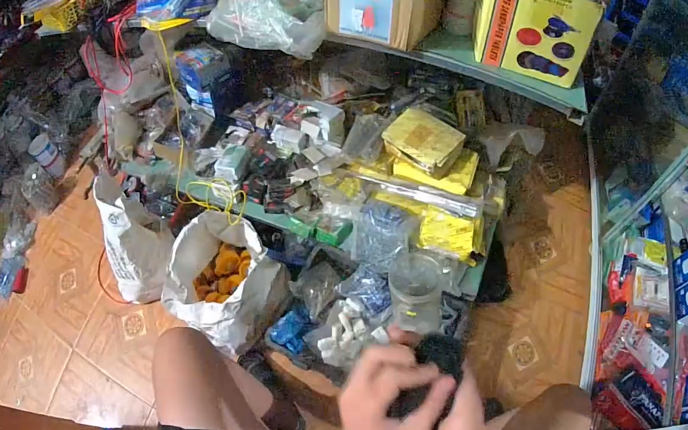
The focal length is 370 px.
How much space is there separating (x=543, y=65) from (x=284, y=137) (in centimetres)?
79.0

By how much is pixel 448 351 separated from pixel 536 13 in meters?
0.506

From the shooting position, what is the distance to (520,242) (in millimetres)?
1190

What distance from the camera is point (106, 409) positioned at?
0.871 meters

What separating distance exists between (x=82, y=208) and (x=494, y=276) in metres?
1.607

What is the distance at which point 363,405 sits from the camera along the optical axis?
0.277 m

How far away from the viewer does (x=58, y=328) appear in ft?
3.287

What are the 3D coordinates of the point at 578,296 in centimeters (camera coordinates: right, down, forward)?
(80.3, 25.4, 107.3)

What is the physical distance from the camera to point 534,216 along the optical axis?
1260mm

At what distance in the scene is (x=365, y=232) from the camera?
92.2 cm

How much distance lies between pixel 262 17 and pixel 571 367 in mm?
1266

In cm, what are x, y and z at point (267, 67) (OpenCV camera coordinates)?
(-25.5, -50.4, 117.5)

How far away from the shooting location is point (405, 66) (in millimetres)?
1150

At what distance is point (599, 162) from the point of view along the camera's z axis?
1264 mm

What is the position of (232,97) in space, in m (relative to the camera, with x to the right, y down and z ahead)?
(-0.369, -0.400, 1.170)

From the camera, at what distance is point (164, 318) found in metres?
1.049
